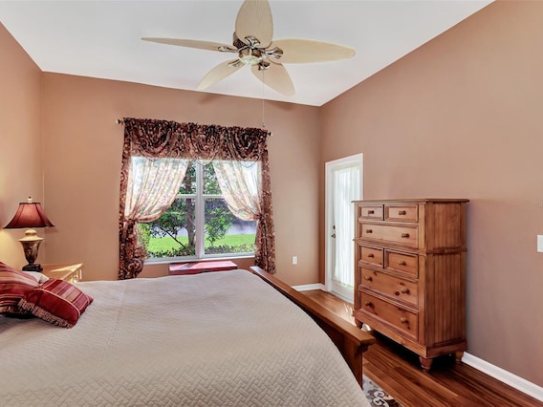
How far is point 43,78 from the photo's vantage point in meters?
3.51

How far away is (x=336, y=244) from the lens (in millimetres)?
4590

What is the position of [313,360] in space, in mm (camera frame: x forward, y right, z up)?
(1347, 183, -695)

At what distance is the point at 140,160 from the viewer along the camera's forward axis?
3898 mm

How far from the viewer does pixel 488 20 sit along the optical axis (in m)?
2.44

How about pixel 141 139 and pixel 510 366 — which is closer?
pixel 510 366

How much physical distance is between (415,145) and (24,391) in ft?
11.0

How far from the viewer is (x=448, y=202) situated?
2508 millimetres

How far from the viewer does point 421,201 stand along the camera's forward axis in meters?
2.47

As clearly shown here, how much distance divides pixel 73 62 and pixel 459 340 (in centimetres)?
466

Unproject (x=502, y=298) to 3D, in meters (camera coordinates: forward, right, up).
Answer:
(2.36, 1.76, -0.73)

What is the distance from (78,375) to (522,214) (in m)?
2.83

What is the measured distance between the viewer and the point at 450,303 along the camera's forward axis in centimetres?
254

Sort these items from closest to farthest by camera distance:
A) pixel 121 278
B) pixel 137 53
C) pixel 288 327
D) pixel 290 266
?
pixel 288 327, pixel 137 53, pixel 121 278, pixel 290 266

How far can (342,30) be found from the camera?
2704 millimetres

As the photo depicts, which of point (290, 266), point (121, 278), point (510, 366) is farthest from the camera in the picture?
point (290, 266)

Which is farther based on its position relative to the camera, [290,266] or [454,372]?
[290,266]

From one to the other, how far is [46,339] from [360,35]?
10.4ft

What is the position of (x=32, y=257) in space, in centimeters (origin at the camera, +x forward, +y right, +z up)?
(268, -214, -48)

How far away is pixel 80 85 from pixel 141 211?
169 centimetres

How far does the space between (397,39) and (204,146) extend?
2.55 m

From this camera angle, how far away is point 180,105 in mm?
4071

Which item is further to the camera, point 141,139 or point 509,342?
point 141,139
